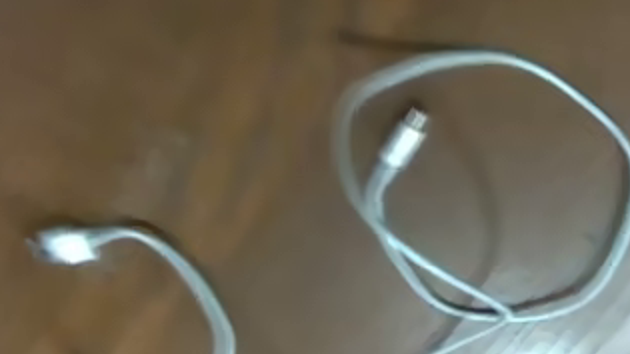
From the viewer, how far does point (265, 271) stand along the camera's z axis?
0.929ft

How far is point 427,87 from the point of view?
247 mm

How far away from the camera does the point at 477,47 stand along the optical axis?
0.24 m

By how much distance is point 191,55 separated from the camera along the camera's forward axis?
267 millimetres

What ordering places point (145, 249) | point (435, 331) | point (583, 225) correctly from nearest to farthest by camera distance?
point (583, 225)
point (435, 331)
point (145, 249)

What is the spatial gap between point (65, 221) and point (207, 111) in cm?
8.4

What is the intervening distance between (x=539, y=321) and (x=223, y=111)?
156 millimetres

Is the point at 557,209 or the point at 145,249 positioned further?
the point at 145,249

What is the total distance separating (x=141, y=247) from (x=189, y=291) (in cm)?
2.8

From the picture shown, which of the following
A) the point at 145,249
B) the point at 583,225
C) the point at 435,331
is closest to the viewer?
the point at 583,225

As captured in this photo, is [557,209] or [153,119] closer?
[557,209]

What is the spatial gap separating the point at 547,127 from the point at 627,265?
2.60 inches

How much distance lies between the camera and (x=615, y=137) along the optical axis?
23.4 centimetres

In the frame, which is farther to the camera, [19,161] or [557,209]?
[19,161]

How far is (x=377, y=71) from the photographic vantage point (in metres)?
0.25

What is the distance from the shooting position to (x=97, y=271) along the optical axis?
30.2cm

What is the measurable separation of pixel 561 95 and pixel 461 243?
70 millimetres

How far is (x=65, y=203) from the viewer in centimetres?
29.7

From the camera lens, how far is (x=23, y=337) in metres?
0.32

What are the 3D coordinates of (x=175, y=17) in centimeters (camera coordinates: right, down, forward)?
(-5.1, -6.0, 26.4)

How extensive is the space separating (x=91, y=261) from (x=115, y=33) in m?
0.10

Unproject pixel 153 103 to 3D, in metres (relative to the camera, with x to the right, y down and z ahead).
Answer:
(-0.063, -0.029, 0.276)

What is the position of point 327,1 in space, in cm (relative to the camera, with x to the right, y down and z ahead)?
(0.6, -6.4, 24.9)
